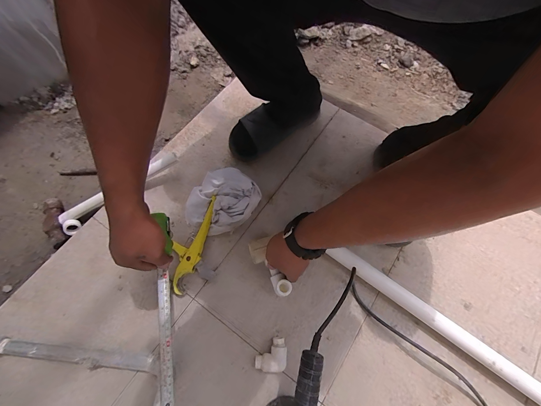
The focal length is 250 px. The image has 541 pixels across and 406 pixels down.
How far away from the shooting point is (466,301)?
20.55 inches

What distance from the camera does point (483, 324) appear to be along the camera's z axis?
50.6 cm

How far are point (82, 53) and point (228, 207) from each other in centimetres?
36.5

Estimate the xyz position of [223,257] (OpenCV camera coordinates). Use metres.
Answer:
(-0.101, 0.116, 0.538)

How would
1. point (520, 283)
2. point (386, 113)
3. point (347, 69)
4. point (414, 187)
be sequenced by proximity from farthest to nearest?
1. point (347, 69)
2. point (386, 113)
3. point (520, 283)
4. point (414, 187)

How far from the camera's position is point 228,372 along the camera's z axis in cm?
46.7

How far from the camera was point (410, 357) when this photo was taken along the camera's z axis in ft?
1.57

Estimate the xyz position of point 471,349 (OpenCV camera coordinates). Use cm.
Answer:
(37.8, 27.6, 47.4)

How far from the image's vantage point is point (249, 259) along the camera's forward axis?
1.741 ft

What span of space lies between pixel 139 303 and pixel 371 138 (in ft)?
2.19

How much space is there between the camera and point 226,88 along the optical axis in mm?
720

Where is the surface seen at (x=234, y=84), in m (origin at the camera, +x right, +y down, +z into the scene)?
(-0.105, -0.345, 0.729)

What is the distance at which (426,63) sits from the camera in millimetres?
847

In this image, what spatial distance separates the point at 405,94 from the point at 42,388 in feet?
3.71

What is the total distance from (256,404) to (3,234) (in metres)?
0.71

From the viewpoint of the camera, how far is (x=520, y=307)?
0.53 meters

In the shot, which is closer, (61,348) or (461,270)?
(61,348)

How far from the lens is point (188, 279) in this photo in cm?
52.0

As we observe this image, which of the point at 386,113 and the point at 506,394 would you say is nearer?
the point at 506,394

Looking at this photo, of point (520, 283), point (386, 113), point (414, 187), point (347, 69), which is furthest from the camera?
point (347, 69)

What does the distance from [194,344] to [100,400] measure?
0.613 ft

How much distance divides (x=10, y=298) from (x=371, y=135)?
2.957 feet
